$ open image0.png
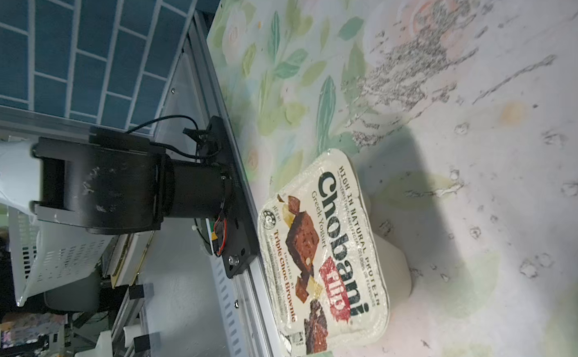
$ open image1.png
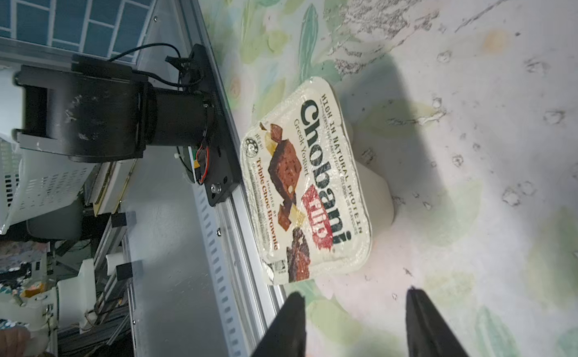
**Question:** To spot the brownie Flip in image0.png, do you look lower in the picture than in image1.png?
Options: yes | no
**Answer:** yes

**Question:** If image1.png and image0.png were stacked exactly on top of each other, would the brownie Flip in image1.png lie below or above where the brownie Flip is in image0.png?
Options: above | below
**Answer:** above

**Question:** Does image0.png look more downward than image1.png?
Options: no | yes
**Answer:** no

